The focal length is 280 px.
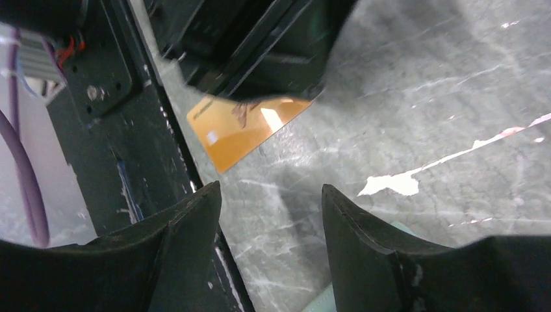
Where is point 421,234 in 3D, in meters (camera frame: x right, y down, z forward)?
(0.079, 0.045, 0.158)

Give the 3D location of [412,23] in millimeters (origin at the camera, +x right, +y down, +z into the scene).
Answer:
(73, -72, 155)

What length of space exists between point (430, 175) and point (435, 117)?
32 mm

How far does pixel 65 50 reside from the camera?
245mm

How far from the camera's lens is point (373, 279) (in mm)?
64

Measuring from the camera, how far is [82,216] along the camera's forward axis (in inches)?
10.20

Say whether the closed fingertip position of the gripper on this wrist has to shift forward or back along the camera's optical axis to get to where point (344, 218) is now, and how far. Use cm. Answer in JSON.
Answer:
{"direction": "back", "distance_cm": 5.4}

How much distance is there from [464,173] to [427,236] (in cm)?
4.0

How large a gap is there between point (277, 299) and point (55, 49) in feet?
0.947

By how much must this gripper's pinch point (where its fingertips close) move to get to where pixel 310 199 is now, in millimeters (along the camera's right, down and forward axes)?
(25, 10, 32)

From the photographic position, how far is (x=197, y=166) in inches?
8.42

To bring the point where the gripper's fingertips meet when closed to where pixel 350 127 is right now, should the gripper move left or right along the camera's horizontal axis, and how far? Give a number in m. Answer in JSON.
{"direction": "right", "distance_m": 0.048}

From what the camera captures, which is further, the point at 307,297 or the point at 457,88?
the point at 307,297

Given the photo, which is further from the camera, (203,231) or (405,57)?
(405,57)

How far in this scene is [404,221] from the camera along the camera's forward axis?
0.161 metres

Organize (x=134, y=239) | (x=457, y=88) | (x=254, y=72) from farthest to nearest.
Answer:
1. (x=457, y=88)
2. (x=254, y=72)
3. (x=134, y=239)

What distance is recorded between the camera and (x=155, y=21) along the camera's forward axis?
0.091 m

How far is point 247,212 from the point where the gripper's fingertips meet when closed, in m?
0.057

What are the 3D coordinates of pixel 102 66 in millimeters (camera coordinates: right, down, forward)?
(-149, -73, 233)

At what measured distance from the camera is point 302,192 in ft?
0.601

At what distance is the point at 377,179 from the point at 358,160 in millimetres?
16

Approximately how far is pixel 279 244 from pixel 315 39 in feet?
0.436

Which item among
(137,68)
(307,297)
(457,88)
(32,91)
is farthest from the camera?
(32,91)

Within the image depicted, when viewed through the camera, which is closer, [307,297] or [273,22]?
[273,22]

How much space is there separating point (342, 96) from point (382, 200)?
2.60 inches

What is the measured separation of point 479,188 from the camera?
0.146 m

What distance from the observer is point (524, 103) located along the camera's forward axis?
5.43 inches
